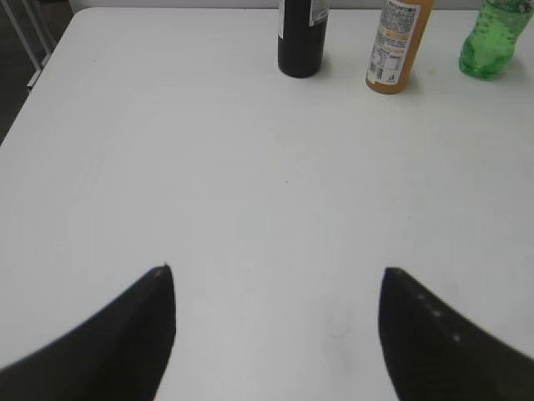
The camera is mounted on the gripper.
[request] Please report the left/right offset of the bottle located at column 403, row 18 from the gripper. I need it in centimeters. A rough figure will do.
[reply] 14cm to the right
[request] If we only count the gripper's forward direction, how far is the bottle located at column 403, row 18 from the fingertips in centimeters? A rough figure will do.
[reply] 39cm
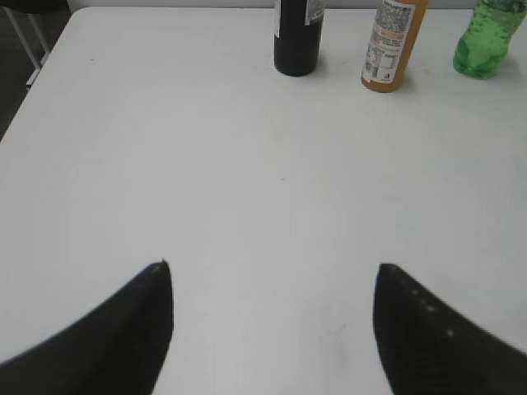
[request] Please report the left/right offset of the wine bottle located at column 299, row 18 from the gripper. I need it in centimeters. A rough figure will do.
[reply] 4cm to the right
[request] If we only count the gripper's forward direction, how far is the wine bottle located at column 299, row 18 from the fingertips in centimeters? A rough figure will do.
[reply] 42cm
